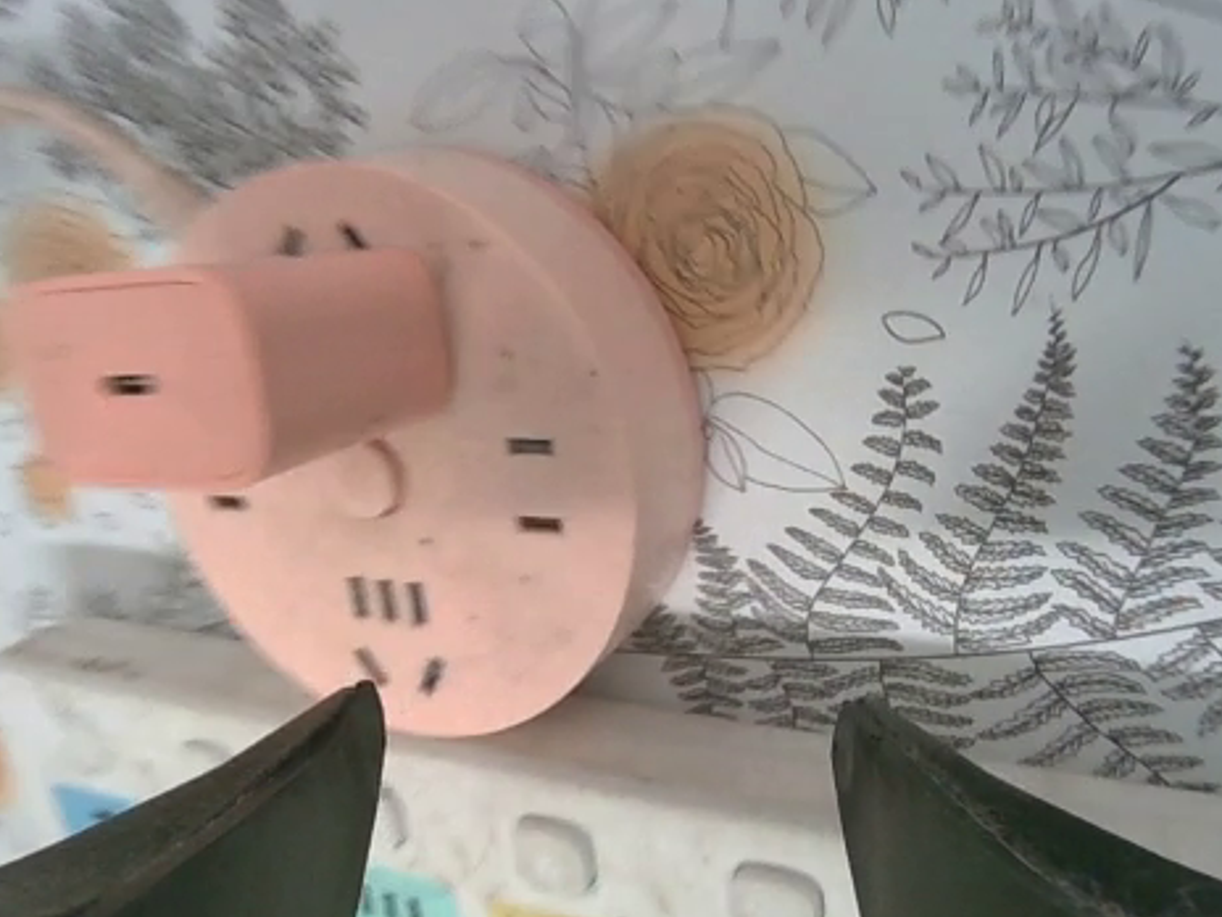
### If the photo were rotated 90 degrees clockwise, which would be further left: the white power strip or the plug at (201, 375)? Format: JSON
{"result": "the white power strip"}

### Going from the bottom of the image toward the top, which do you get to later: the plug or the white power strip? Format: JSON
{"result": "the plug"}

### Which way would a fan aimed from the plug at the white power strip push the air, right or left as seen by the camera? Format: JSON
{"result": "right"}

### Of the two ends of the x-interval covering the plug and the white power strip, which, right or left, is set by the plug? Format: JSON
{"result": "left"}

